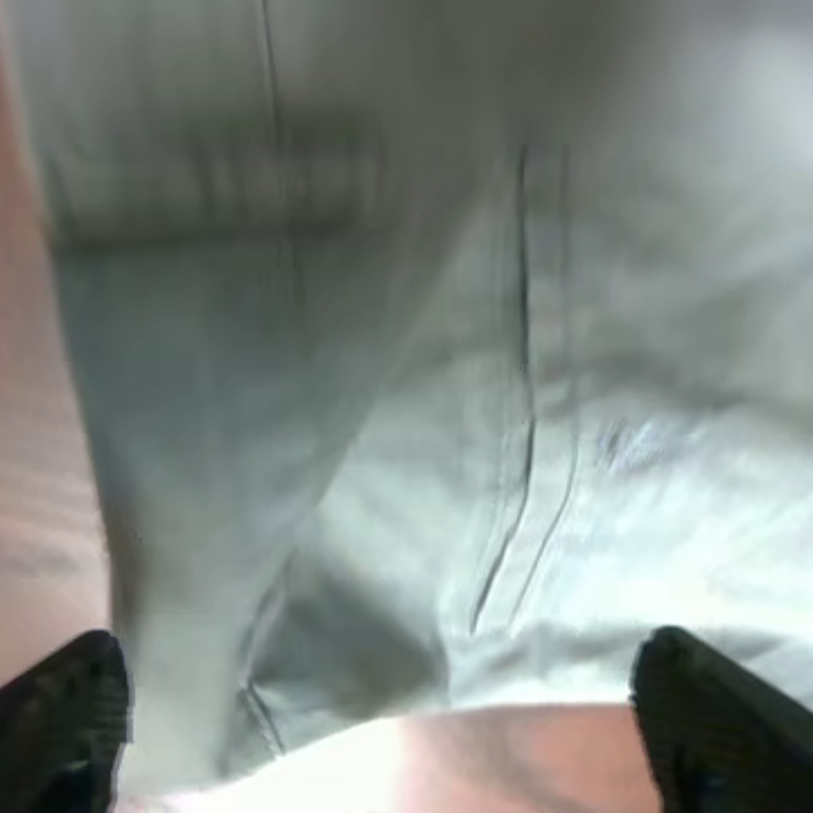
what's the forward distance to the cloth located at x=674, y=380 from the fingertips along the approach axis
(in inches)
4.6 inches

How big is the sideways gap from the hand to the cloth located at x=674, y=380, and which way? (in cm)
right: 8.2 centimeters

